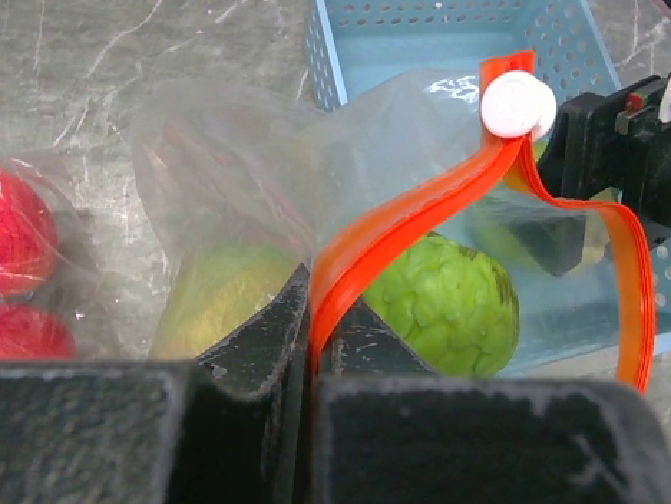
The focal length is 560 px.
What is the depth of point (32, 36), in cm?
38.9
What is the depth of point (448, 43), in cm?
47.6
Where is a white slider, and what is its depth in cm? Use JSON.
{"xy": [516, 105], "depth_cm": 13.2}
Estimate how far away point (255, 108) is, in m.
0.40
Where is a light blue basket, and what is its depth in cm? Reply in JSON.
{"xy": [386, 19], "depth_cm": 43.7}
